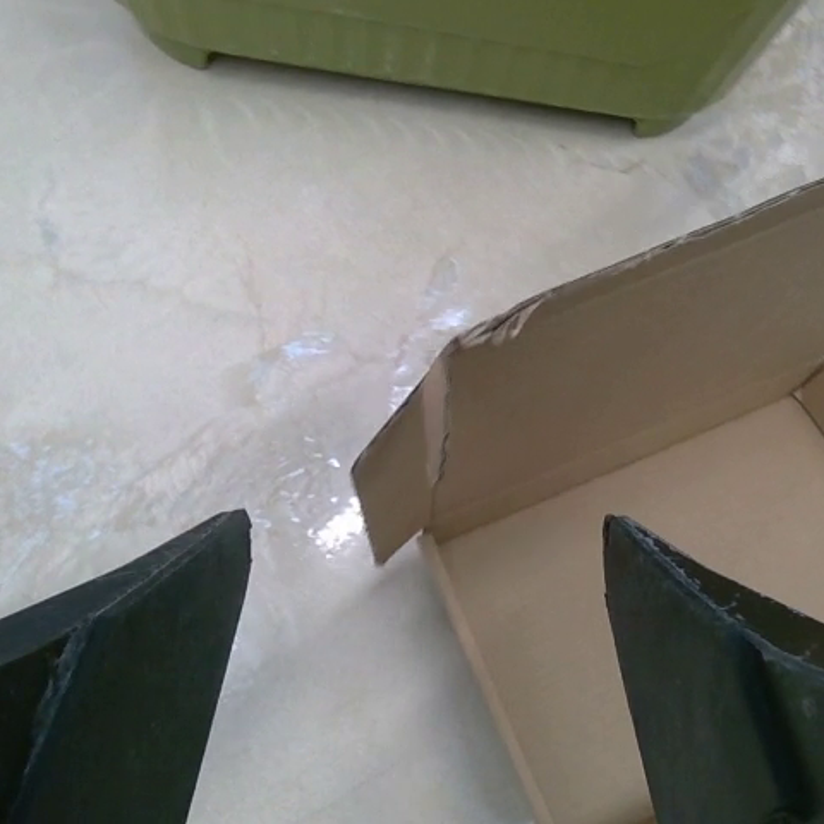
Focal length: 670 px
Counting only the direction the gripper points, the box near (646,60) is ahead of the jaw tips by 25.1 cm.
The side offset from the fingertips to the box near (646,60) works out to 9.7 cm right.
